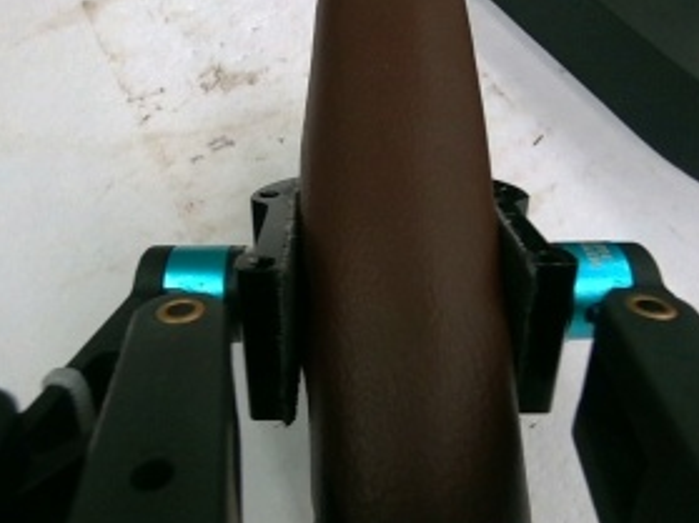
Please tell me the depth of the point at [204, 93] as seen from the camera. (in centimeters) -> 19.7 centimetres.
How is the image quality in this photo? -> The picture is a little soft and grainy, but the main shapes are easy to make out.
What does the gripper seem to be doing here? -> Gripping a long brown object
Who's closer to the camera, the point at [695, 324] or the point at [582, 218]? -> The point at [695, 324].
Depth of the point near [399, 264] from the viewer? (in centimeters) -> 8.4 centimetres.
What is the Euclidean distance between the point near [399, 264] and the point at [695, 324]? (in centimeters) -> 4.0 centimetres.
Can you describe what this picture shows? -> A black two-fingered gripper with shiny blue parts has its pads on either side of a long, smooth, dark brown object above a marked white surface.
